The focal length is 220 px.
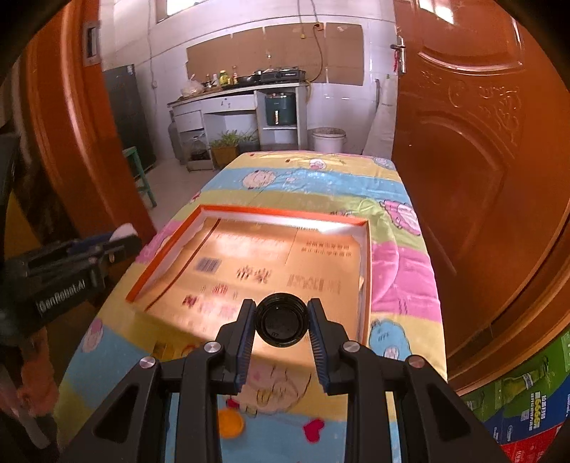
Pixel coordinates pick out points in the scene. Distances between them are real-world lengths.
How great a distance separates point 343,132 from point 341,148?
16.7 cm

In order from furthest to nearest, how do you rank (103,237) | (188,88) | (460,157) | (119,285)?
(188,88) → (460,157) → (119,285) → (103,237)

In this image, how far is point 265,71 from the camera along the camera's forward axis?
53.52 inches

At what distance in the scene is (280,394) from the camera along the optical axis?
182 mm

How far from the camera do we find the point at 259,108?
147.9 cm

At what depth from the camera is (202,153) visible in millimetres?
1911

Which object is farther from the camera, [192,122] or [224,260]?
[192,122]

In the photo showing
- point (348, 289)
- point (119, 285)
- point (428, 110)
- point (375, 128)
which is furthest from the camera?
point (375, 128)

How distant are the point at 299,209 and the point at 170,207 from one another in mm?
1471

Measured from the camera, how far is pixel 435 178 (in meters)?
0.596

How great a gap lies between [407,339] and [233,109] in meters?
1.852

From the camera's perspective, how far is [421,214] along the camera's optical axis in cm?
72.8

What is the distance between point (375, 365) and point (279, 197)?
40.8 centimetres

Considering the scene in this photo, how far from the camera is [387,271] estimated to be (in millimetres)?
278

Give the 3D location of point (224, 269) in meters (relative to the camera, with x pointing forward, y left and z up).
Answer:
(0.303, 0.084, -0.030)

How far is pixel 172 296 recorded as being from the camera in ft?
0.870

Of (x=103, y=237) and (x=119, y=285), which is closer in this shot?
(x=103, y=237)

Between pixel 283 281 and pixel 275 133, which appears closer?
pixel 283 281

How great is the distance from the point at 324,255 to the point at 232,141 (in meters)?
1.813

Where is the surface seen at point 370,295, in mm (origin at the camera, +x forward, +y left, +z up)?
(221, -94, -50)

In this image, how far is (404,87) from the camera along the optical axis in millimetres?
619

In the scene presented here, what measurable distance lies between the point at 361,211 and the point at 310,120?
184.4 centimetres

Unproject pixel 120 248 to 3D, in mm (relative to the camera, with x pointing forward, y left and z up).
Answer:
(134, 124, 0)
